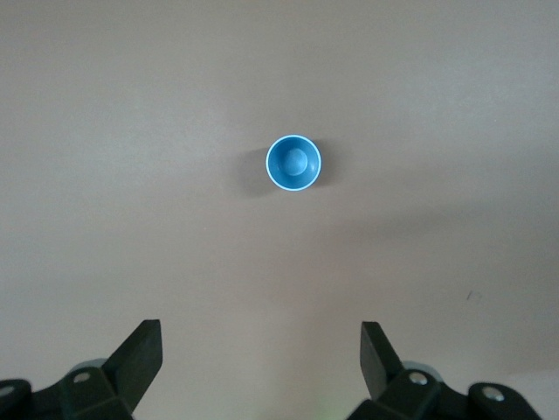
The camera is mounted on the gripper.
Input: To grab the blue cup located at (293, 162), do I steer left or right?
Output: right
Input: Forward gap along the gripper's axis between gripper tips and the blue cup located at (293, 162)? I need it in m. Round it. Number only.
Output: 0.41
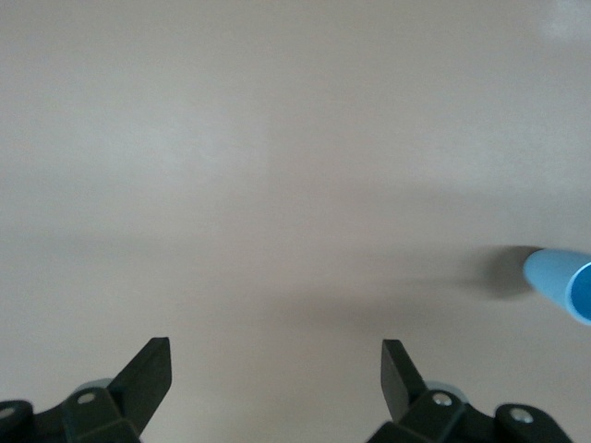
Input: To grab the blue cup located at (559, 274), do I steer left or right?
Output: right
Input: Forward gap along the gripper's axis between gripper tips and the blue cup located at (559, 274)? I need it in m. Round it. Number only.
Output: 0.26
